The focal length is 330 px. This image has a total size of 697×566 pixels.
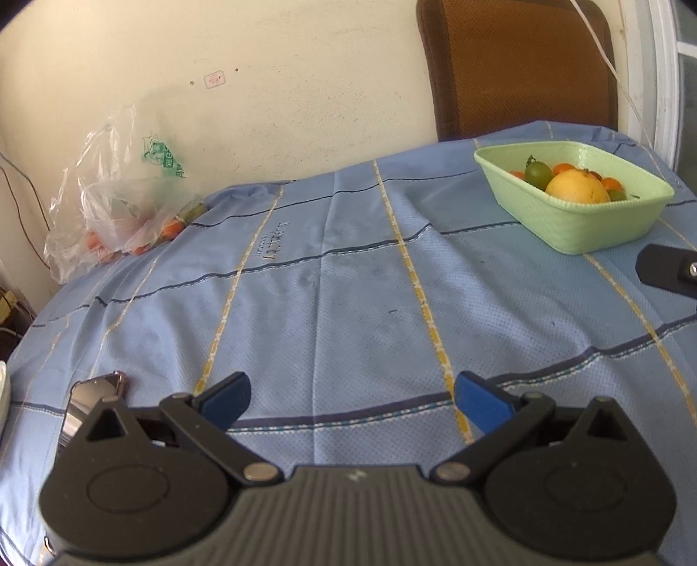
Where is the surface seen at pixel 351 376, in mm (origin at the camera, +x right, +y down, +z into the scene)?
(-3, 45, 185)

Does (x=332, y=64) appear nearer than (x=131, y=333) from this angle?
No

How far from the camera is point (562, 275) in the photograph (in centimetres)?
20.8

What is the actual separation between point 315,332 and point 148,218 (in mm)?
371

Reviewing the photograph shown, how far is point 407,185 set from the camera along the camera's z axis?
1.226ft

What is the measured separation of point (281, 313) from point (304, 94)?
0.37 meters

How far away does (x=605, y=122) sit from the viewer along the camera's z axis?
406 millimetres

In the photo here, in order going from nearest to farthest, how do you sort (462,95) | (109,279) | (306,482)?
(306,482) < (109,279) < (462,95)

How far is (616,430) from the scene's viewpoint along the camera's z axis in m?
0.06

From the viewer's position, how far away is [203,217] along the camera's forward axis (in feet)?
1.51

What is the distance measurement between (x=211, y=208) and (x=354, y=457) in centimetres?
46.5

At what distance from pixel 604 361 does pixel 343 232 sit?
0.26 metres

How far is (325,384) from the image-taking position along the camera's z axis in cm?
18.4

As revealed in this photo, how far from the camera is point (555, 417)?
0.08 metres

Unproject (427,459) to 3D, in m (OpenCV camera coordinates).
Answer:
(0.034, 0.076, 0.138)

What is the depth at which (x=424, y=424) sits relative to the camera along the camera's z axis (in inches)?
6.03

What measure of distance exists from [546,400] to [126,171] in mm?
581

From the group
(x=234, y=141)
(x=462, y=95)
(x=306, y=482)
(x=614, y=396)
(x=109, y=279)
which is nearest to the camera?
(x=306, y=482)

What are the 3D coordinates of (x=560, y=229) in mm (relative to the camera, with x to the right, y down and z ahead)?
(155, -54, 209)

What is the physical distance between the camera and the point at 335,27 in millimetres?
347

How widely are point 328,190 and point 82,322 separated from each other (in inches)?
14.82

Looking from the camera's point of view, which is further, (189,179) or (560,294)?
(189,179)

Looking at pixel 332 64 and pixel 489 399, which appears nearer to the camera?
pixel 489 399
